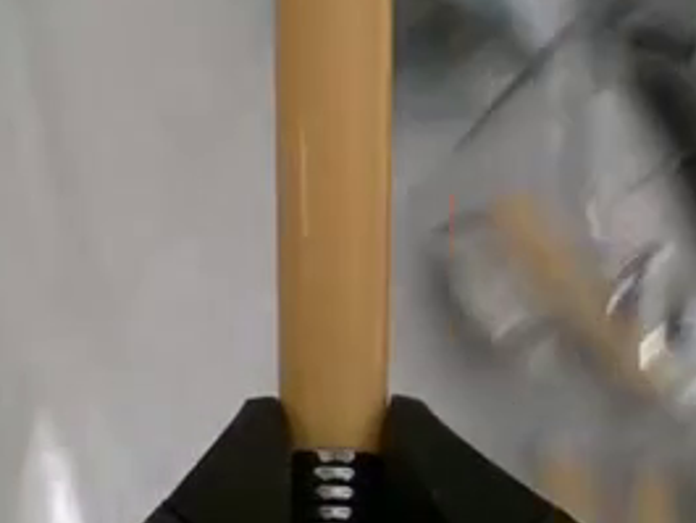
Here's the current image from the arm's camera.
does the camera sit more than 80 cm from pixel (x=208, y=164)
No
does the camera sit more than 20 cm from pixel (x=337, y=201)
No
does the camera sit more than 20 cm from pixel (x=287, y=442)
No
